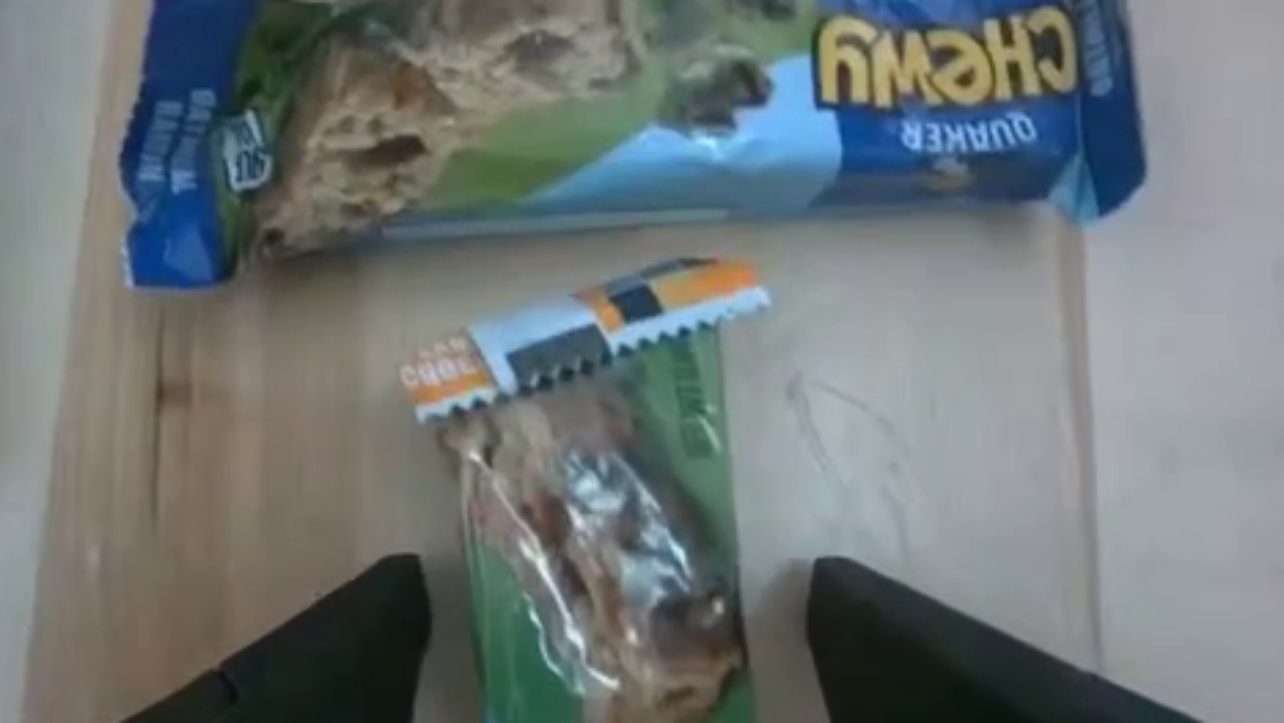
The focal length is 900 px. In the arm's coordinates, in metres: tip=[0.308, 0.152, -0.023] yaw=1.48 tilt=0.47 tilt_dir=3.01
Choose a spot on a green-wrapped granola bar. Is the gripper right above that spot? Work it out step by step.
Green-wrapped granola bar: at (609, 589)
Going straight down, the gripper lands at: (619, 597)
Gap right in the picture ~ -0.002 m
Gap up in the picture ~ 0.002 m
Picture right, in the arm's axes = (cos(yaw), sin(yaw)) = (cos(1.48), sin(1.48)) = (0.091, 0.996)
Picture up, in the arm's axes = (-sin(yaw), cos(yaw)) = (-0.996, 0.091)
Move = gap right * picture right + gap up * picture up = -0.002 * (0.091, 0.996) + 0.002 * (-0.996, 0.091) = (-0.002, -0.002) m
Goal = tip + move = (0.308, 0.152) + (-0.002, -0.002) = (0.306, 0.150) m
Distance to move = sqrt((-0.002)**2 + (-0.002)**2) = 0.003 m
Lined up (within 0.02 m)? 0.003 < 0.02, so yes
